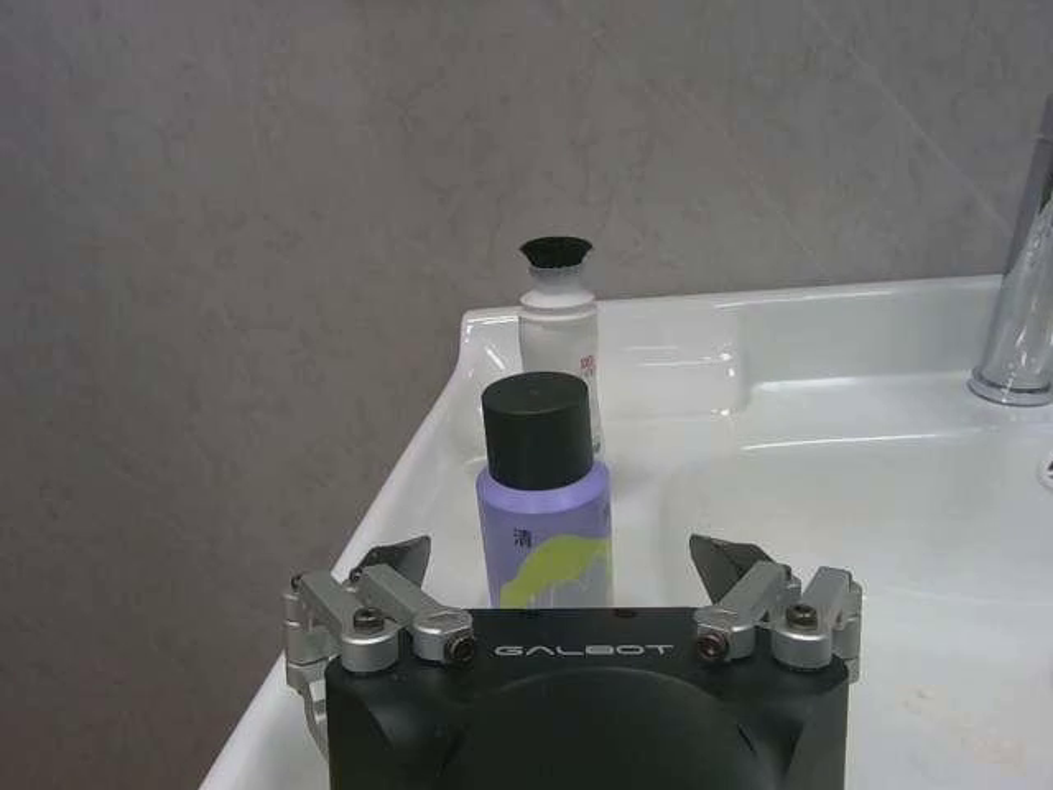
Judging by the image, how wide do you think the black cap at (535, 412) is? Answer in centimeters. Digits only.
3.2

Find which of the black cap at (535, 412) and the small white bottle at (556, 311) lies farther from the camera.
small white bottle

Depth reading at the faucet? Answer in centimeters. Digits only.
42.8

Distance between the faucet at (1014, 371) and the purple bottle at (543, 489) please
Answer in centimeters. Digits only.
39.8

